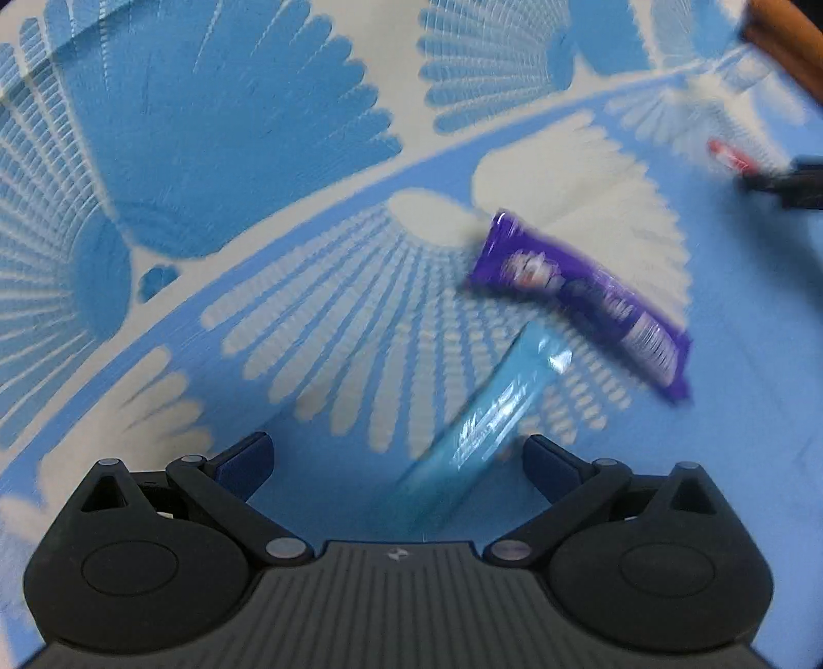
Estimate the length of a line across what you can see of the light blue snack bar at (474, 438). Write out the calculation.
Actual size ≈ 2.0 cm
Edge pixels: (453, 421), (493, 455)
Size in pixels = sqrt((493 - 453)^2 + (455 - 421)^2) = 52 px
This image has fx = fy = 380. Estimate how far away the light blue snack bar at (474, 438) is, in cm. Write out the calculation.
Distance from the camera = focal length * actual size / size in pixels = 380 * 2.0 / 52 = 14.6 cm
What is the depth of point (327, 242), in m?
0.161
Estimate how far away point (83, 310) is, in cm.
13.2
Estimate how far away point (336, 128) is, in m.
0.163
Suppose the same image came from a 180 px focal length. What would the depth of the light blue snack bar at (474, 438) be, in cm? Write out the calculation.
Distance from the camera = focal length * actual size / size in pixels = 180 * 2.0 / 52 = 6.9 cm
